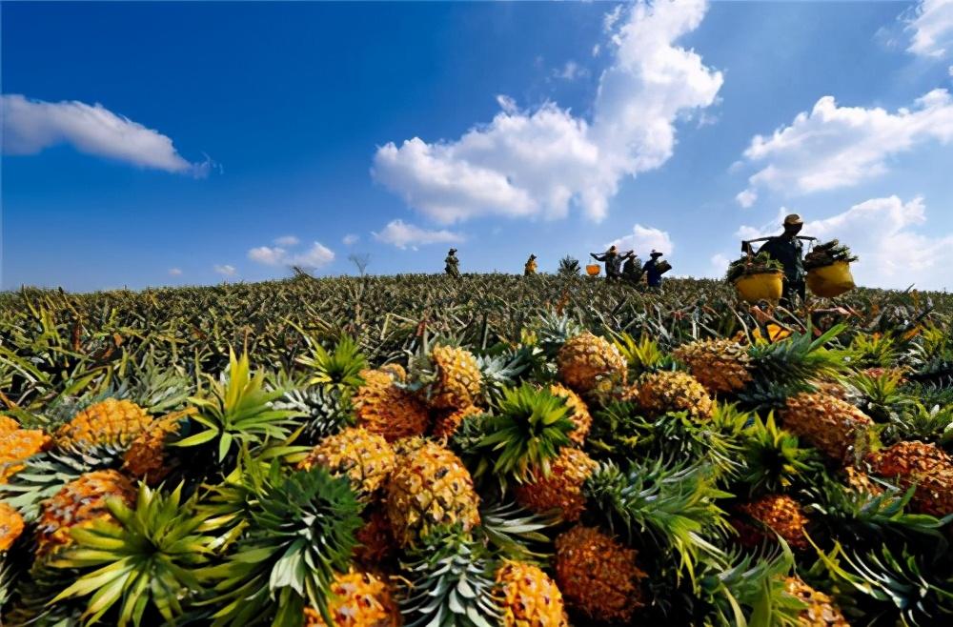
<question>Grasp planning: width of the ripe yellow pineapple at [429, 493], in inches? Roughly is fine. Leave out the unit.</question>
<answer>5</answer>
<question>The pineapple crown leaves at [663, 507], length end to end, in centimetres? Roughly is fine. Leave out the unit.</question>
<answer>21</answer>
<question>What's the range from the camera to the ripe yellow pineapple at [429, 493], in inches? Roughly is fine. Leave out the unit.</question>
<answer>26</answer>
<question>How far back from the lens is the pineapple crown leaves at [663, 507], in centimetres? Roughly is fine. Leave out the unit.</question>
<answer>73</answer>
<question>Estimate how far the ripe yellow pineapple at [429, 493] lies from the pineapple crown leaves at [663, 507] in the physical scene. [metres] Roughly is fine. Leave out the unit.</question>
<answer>0.33</answer>
